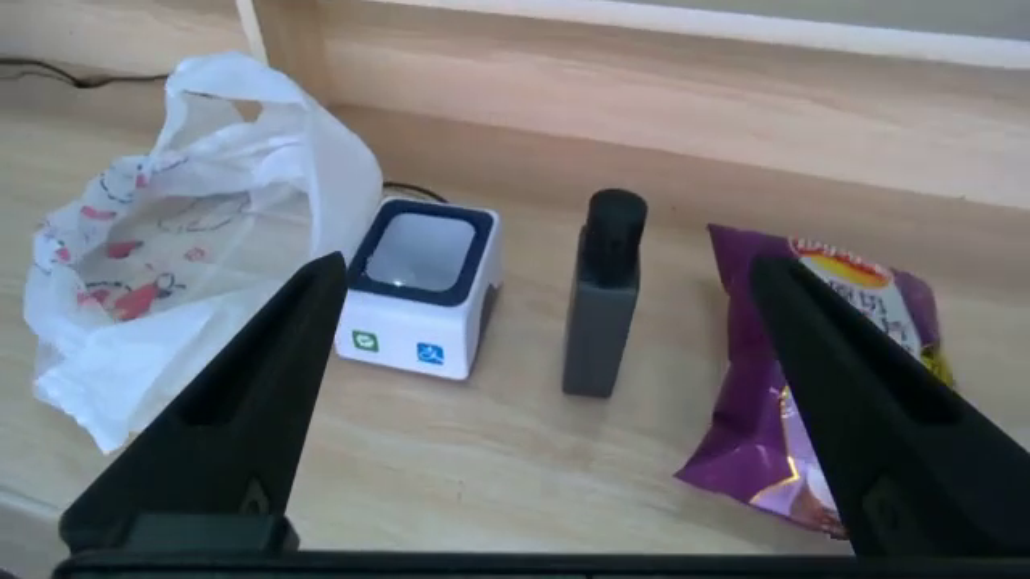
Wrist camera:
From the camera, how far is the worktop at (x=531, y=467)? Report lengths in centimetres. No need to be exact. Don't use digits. thirty-three centimetres
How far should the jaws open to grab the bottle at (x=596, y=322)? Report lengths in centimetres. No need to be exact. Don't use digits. three centimetres
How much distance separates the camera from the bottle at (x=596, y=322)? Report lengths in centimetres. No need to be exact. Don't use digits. thirty-one centimetres
